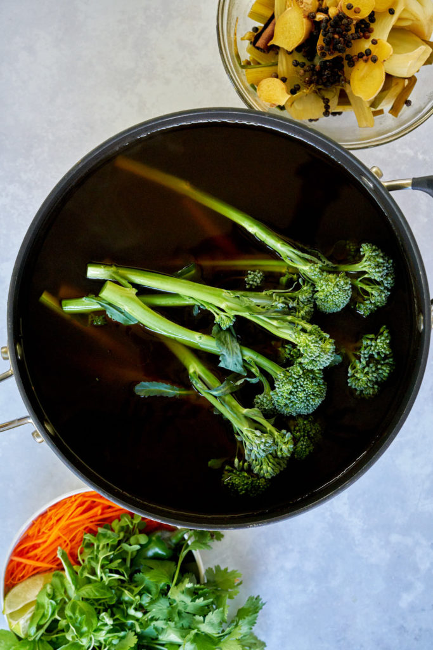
[request] distance from camera to the green herb leaf seen at column 160, row 390? Answer in cm.
[reply] roughly 59.8 centimeters
[request] How far is the broccolini stem seen at column 204, row 297 from me, looking through this camera? Answer in cm.
[reply] roughly 57.8 centimeters
[request] Could you estimate how far the spot at column 302, row 464 is from the camera? Answer in cm.
[reply] roughly 60.6 centimeters
